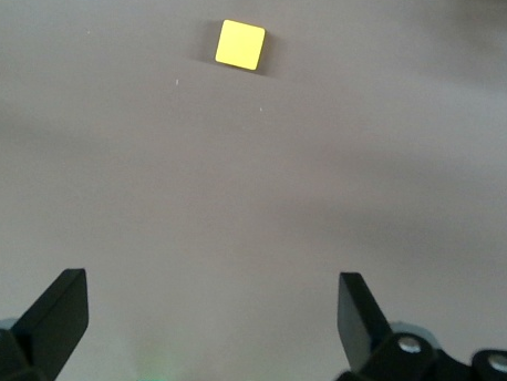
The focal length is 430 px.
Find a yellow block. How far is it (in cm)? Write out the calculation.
Pixel: (240, 39)
Opposite edges: (234, 66), (245, 25)
Size in the image = √((245 - 234)² + (66 - 25)²) = 42 px
Real size ≈ 4.8 cm
Distance = focal length · real size / size in the image = 430 · 4.8 / 42 = 49.1 cm
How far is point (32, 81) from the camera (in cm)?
57.4
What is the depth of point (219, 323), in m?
0.65
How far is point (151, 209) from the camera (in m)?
0.61
